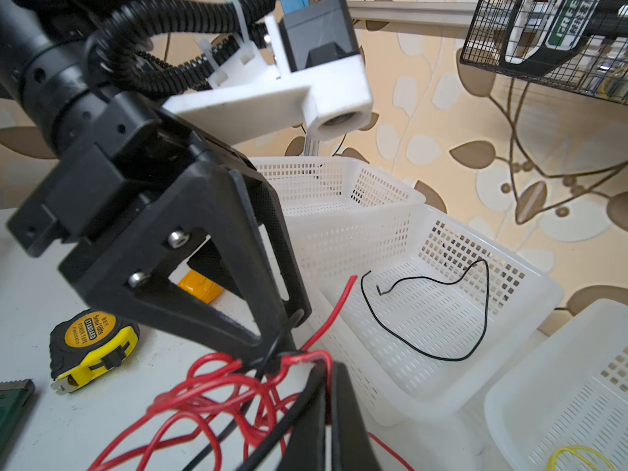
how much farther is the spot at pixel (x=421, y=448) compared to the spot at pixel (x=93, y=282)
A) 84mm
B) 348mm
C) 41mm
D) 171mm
D
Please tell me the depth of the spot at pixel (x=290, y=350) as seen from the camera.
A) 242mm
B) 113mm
B
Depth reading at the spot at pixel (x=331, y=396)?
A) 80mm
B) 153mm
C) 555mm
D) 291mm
A
